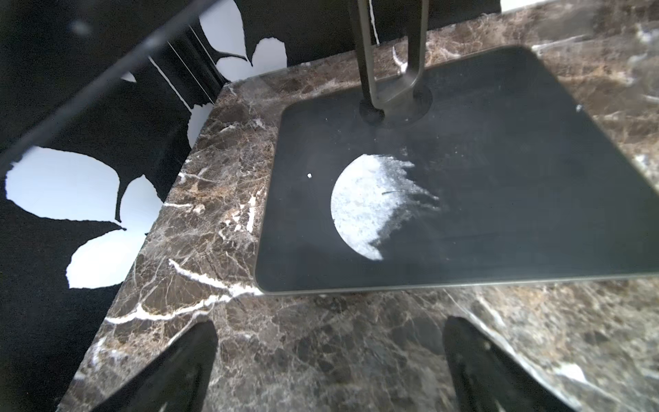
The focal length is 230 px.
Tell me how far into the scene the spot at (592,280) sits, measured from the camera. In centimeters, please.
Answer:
12.6 centimeters
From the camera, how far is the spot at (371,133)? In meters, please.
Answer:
0.222 meters
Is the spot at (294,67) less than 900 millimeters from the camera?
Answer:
Yes
